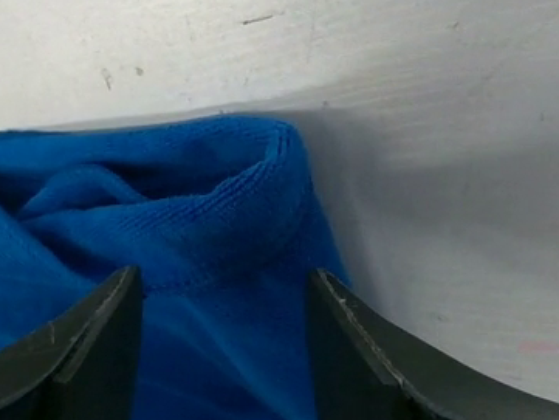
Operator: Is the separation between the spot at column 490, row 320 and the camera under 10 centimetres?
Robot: No.
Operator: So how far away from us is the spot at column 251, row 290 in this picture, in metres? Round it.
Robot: 0.18
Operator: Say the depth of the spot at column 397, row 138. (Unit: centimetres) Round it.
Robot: 16
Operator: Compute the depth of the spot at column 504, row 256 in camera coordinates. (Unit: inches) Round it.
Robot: 6
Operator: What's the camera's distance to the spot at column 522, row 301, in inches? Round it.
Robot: 7
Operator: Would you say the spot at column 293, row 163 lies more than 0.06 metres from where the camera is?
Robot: Yes.
